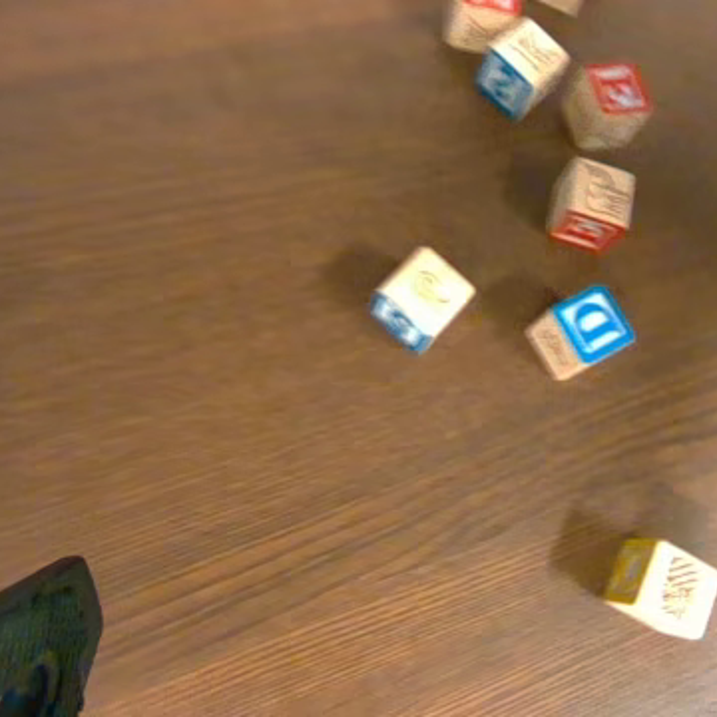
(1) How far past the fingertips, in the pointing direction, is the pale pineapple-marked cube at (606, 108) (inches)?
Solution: 11.0 in
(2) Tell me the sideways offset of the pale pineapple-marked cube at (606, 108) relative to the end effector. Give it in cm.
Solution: 9.4 cm right
